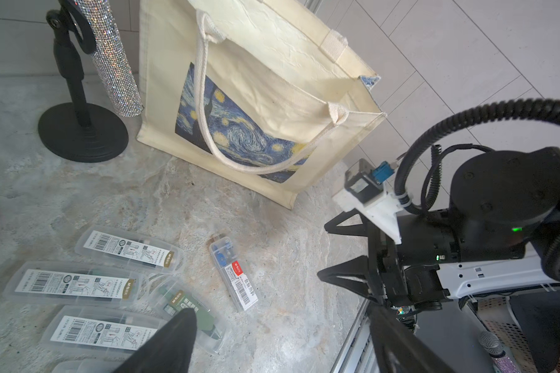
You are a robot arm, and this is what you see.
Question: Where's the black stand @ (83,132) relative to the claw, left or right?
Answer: left

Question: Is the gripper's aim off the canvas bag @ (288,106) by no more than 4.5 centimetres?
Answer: no

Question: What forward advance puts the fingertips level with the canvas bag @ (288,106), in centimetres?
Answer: roughly 21.5 centimetres

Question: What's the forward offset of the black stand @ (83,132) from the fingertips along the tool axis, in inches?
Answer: roughly 11.4 inches

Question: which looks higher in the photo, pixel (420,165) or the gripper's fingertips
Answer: pixel (420,165)

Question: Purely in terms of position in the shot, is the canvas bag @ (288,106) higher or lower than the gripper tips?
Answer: higher

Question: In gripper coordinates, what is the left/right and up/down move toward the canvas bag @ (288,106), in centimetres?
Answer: 0.4 centimetres to the right, then 6.4 centimetres up

